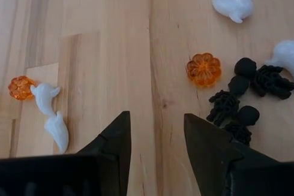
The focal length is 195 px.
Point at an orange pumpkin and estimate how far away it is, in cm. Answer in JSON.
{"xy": [203, 69], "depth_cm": 13.0}
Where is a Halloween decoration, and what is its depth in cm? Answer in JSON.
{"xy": [239, 88], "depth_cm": 11.9}
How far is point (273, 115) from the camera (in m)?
0.12
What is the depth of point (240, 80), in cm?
12.0
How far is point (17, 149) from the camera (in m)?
0.18
